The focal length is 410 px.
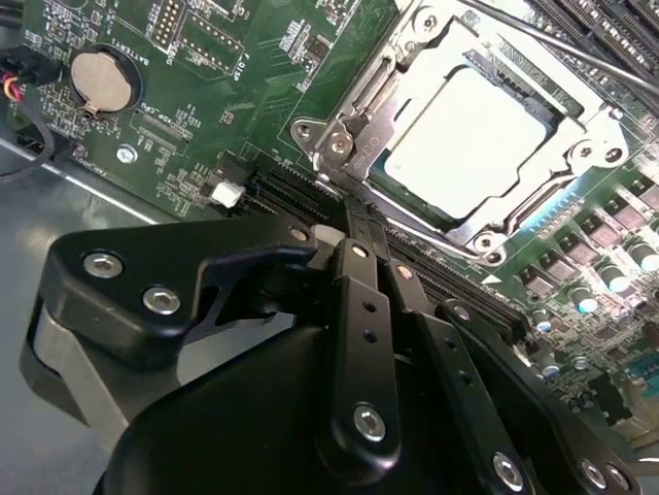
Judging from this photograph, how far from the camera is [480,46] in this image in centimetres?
12.3

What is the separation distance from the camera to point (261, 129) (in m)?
0.147

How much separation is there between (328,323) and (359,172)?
0.237 feet

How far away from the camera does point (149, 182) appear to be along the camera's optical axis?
0.534 ft

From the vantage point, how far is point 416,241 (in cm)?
16.9

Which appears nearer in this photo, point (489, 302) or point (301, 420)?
point (301, 420)

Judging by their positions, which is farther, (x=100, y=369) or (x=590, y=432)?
(x=590, y=432)

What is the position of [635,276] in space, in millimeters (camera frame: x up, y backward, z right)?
(-13, -171, 131)

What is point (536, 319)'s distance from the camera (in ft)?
0.598

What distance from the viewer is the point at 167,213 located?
0.561ft

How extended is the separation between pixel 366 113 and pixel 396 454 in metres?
0.105

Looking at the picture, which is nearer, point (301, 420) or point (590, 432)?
point (301, 420)

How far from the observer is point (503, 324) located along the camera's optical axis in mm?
187

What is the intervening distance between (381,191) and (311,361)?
91 millimetres

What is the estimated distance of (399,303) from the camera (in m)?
0.108

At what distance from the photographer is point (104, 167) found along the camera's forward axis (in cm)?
16.1

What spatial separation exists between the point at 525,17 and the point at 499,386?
10.5cm

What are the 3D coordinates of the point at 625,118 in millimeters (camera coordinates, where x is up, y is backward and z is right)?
(42, -134, 99)

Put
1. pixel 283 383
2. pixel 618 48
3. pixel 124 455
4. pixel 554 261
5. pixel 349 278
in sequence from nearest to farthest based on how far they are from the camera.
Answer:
pixel 124 455 < pixel 283 383 < pixel 349 278 < pixel 618 48 < pixel 554 261

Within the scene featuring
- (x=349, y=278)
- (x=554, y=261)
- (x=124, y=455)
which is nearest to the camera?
(x=124, y=455)

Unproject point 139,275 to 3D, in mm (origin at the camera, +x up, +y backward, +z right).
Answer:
(-5, -73, -34)

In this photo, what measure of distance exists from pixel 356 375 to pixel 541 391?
5.4 centimetres
